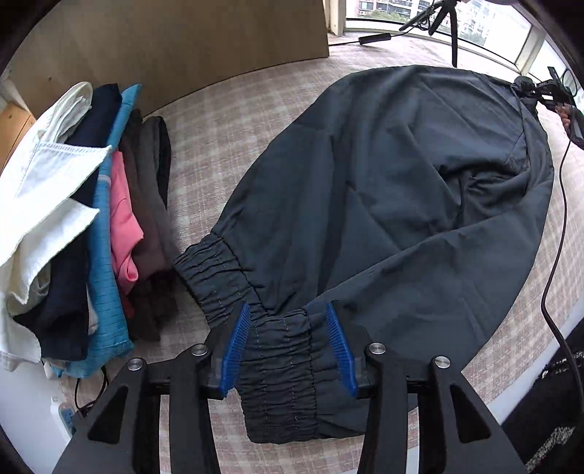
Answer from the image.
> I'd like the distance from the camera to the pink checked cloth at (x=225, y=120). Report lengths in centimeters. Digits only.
23.5
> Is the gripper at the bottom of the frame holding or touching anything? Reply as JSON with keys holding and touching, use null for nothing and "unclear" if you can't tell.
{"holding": null, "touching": "unclear"}
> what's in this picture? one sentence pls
A dark garment with ribbed edging is spread out on a checked cloth, with a pile of folded clothes on the left and black gripper fingers with blue parts reaching in from the bottom.
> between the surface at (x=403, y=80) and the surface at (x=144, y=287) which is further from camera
surface at (x=403, y=80)
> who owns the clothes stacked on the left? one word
Unknown
